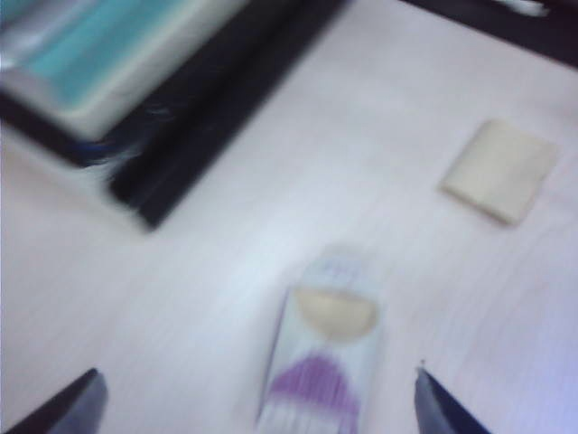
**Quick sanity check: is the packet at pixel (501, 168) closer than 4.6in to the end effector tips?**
no

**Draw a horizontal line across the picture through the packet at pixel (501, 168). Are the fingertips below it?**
yes

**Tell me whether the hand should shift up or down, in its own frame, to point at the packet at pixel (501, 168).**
down

